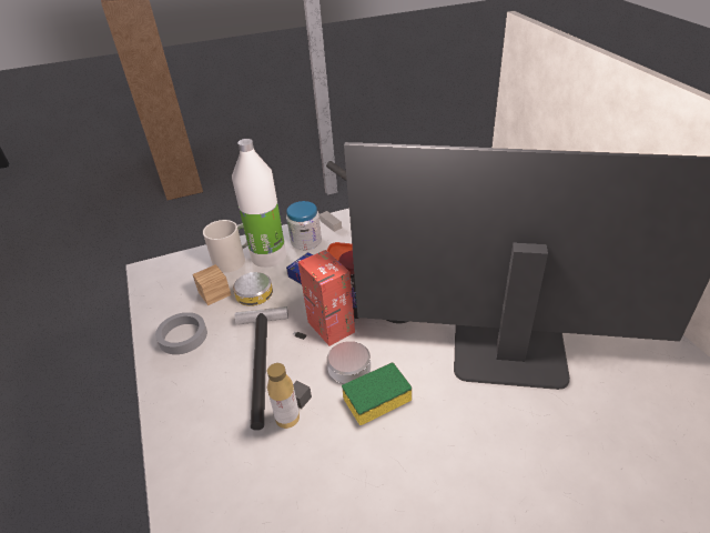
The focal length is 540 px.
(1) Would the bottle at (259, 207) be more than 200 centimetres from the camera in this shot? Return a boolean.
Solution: False
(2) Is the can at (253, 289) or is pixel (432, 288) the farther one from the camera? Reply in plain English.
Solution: Of the can at (253, 289) and pixel (432, 288), the more distant from the viewpoint is the can at (253, 289).
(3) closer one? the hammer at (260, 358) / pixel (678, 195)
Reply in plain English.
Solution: In the depth comparison of the hammer at (260, 358) and pixel (678, 195), the closer one is pixel (678, 195).
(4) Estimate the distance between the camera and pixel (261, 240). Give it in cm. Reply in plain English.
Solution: The camera sees pixel (261, 240) at a depth of 127.5 centimetres.
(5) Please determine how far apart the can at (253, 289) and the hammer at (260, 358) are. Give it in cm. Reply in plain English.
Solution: As the crow flies, the can at (253, 289) to the hammer at (260, 358) is 19.8 centimetres.
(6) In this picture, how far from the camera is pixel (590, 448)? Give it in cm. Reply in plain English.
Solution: Along the camera's viewing axis, pixel (590, 448) is 89.6 centimetres out.
